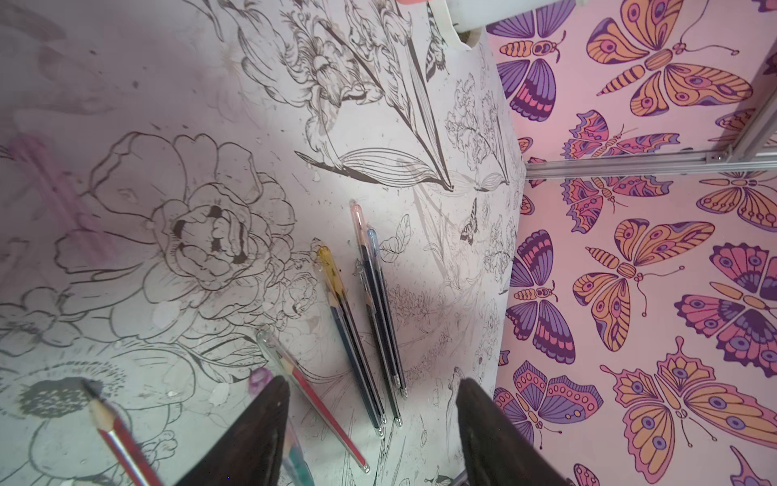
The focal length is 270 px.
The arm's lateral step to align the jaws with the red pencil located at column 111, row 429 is 117 millimetres left.
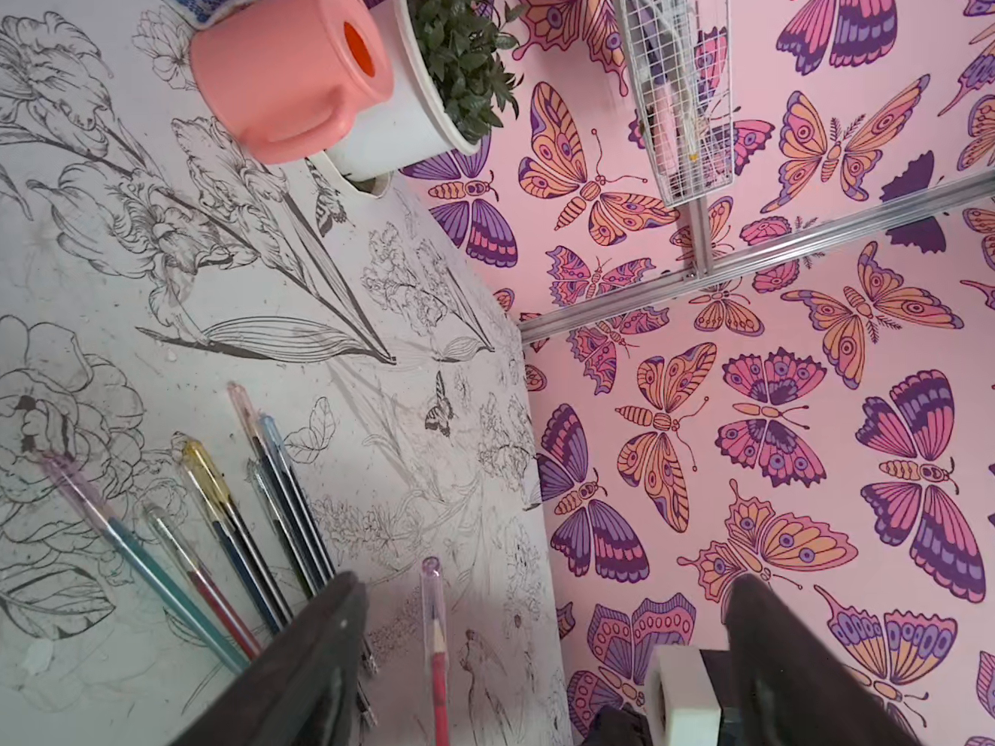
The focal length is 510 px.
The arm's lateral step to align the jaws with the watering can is 189 millimetres left.
